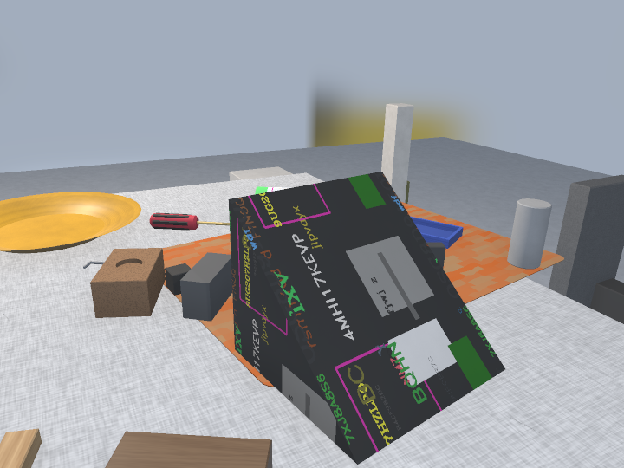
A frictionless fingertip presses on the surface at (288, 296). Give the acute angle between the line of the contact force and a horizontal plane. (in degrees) 49
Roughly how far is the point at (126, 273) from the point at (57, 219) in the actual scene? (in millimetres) 290
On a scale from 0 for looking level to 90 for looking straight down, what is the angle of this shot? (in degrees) 21
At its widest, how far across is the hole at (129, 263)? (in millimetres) 24
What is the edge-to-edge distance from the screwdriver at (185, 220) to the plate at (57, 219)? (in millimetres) 13
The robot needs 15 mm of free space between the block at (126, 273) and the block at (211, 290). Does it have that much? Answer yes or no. Yes.
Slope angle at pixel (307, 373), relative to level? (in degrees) 89
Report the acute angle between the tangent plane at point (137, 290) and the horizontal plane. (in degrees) 90
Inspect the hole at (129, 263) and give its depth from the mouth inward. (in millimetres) 4
